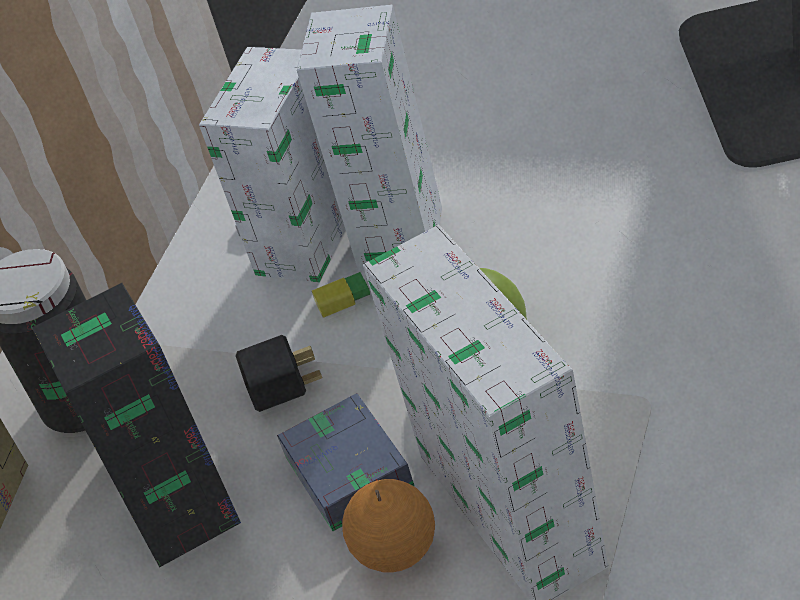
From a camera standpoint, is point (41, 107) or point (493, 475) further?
point (41, 107)

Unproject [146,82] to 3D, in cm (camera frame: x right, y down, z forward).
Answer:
(-32.9, -28.2, 200.3)

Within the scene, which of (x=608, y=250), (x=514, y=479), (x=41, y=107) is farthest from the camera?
(x=41, y=107)

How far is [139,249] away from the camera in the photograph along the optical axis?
202.3cm

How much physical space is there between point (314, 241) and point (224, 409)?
0.165 meters

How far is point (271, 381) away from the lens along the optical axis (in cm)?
119.6

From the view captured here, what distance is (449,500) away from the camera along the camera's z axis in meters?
1.121

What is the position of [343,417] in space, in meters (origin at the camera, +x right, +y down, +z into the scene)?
(-0.042, 0.088, 1.158)

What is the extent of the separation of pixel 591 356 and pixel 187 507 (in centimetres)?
33.0

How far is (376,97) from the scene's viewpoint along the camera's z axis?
117.1 centimetres

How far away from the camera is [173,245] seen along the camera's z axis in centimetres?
138.3

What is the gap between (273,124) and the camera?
3.935ft

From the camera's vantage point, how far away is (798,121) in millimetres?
1318

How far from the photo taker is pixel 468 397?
3.022 ft

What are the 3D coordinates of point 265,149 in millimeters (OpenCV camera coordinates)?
(-105, -118, 1210)

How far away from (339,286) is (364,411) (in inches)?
6.11

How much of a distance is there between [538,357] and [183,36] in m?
1.282

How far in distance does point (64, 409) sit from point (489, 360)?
431mm

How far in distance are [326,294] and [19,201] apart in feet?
2.046

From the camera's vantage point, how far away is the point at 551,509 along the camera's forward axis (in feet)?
3.222

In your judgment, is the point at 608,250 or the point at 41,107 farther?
the point at 41,107

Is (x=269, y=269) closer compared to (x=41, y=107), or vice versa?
(x=269, y=269)

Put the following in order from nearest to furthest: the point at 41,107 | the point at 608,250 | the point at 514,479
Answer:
the point at 514,479 < the point at 608,250 < the point at 41,107
